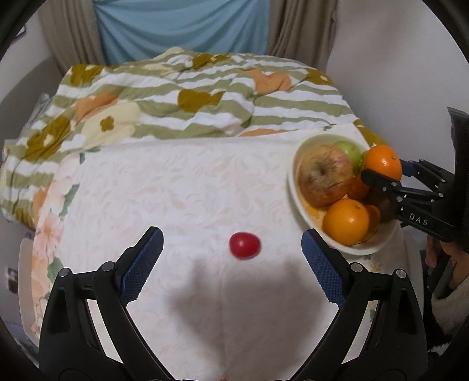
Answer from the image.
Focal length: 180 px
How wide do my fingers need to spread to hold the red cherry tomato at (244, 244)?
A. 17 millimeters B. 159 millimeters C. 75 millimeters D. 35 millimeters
D
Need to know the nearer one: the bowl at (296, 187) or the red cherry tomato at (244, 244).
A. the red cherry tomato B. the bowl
A
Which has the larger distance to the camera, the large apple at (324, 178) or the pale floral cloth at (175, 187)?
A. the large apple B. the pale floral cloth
B
